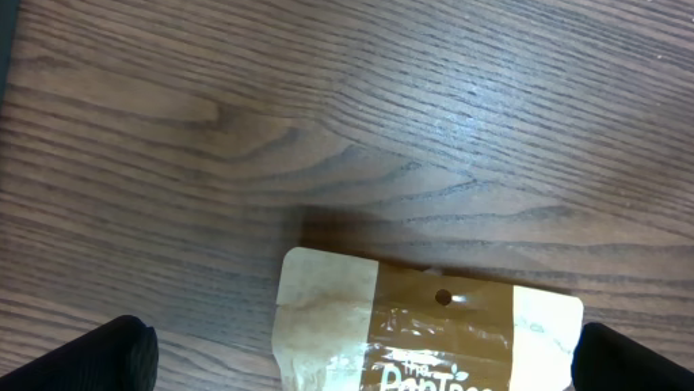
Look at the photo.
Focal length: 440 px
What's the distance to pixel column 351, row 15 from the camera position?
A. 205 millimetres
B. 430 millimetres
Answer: A. 205 millimetres
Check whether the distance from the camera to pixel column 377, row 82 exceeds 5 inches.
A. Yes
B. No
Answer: A. Yes
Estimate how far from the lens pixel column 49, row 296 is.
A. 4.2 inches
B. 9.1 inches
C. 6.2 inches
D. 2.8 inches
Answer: B. 9.1 inches
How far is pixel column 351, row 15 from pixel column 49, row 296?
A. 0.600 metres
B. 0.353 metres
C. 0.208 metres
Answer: C. 0.208 metres
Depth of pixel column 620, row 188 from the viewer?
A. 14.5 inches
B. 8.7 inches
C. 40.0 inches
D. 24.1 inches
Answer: B. 8.7 inches
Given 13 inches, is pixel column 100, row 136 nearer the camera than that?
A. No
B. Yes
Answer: B. Yes
